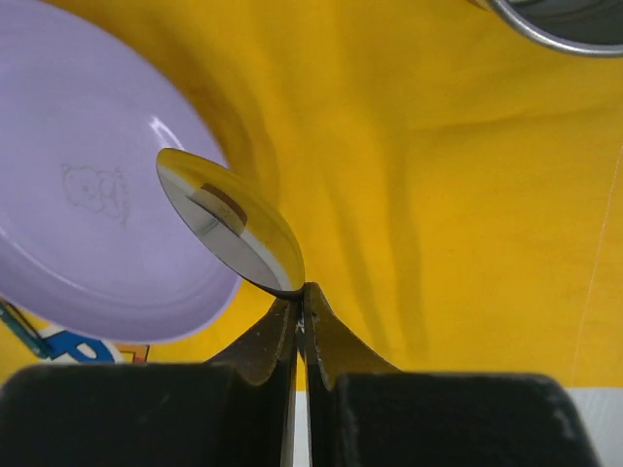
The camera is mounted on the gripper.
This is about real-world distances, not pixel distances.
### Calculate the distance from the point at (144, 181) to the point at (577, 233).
0.229 m

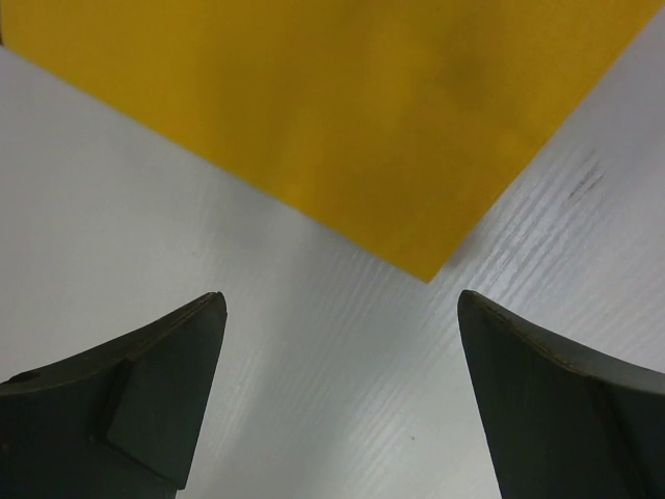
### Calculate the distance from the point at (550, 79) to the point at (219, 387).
0.198 m

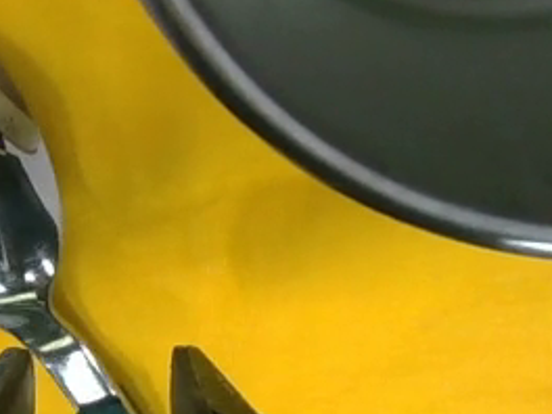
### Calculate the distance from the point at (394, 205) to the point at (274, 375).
0.121 m

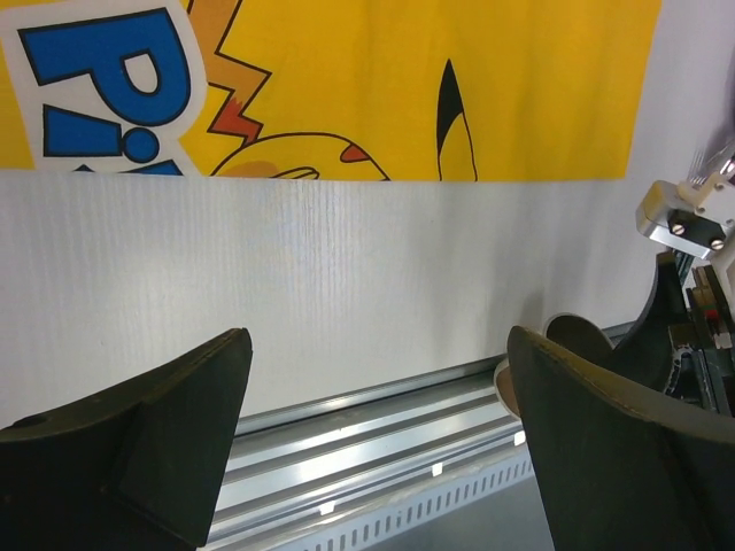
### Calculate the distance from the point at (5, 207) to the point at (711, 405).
0.365 m

